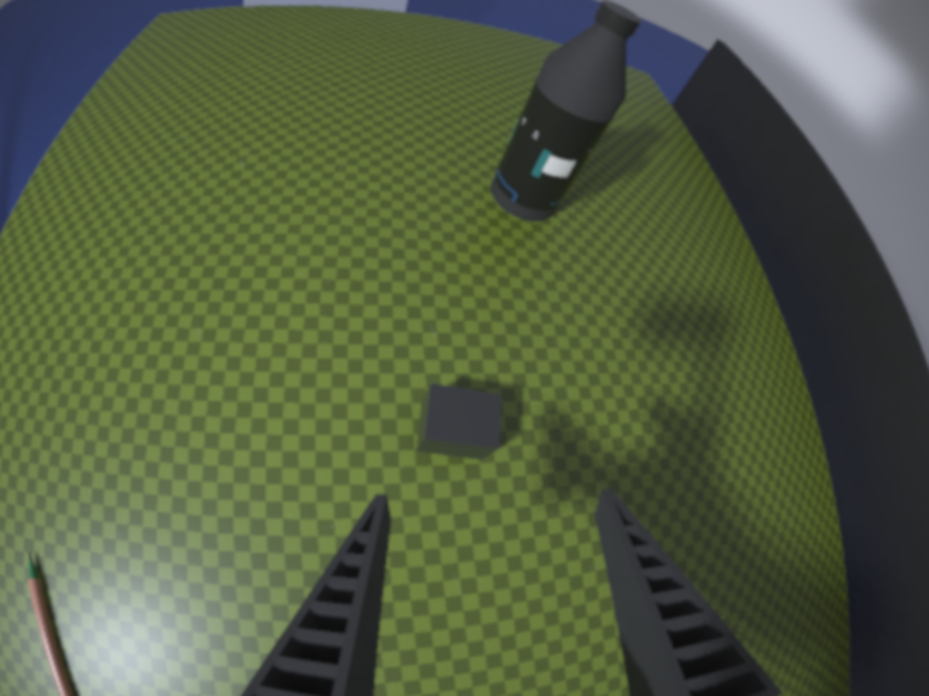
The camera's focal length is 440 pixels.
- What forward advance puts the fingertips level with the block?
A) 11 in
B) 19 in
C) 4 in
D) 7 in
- C) 4 in
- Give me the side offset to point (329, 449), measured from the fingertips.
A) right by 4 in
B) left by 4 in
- B) left by 4 in
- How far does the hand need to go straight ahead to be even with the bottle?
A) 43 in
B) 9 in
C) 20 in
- B) 9 in
